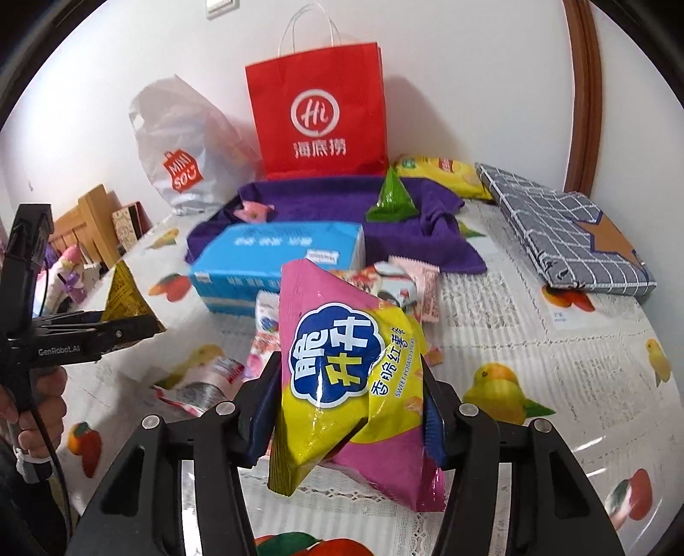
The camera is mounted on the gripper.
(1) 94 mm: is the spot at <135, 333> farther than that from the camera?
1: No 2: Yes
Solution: 2
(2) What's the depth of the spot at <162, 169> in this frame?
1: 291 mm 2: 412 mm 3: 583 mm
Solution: 2
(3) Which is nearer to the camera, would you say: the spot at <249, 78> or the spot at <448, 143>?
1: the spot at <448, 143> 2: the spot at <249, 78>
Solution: 2
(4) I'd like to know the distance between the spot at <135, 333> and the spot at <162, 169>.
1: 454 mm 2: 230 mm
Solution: 1
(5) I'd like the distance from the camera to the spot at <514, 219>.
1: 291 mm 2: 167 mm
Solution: 1
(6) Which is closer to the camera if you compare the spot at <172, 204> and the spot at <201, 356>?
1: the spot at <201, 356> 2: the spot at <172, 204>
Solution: 1
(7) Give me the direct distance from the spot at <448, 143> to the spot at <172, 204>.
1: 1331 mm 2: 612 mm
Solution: 2
